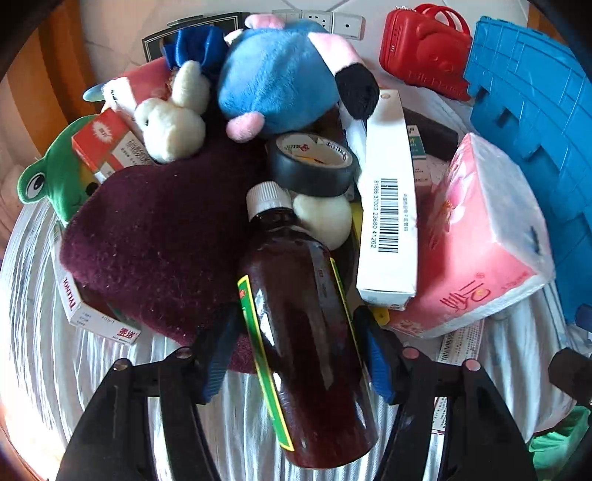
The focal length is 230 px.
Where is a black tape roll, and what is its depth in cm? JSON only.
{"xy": [309, 164], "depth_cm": 11.4}
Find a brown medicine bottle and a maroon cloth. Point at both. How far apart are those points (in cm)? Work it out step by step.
Brown medicine bottle: pixel (291, 291), depth: about 9.6 cm
Maroon cloth: pixel (157, 241), depth: about 10.2 cm
Offset across the image: about 7.3 cm
Depth offset = 10.2 - 9.6 = 0.6 cm
Straight-line distance = sqrt(offset across the image^2 + depth offset^2) = sqrt(7.3^2 + 0.6^2) = 7.3 cm
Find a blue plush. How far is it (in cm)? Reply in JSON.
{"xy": [274, 72], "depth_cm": 10.4}
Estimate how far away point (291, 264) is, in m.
0.10
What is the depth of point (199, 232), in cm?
11.4
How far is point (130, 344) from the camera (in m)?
0.14
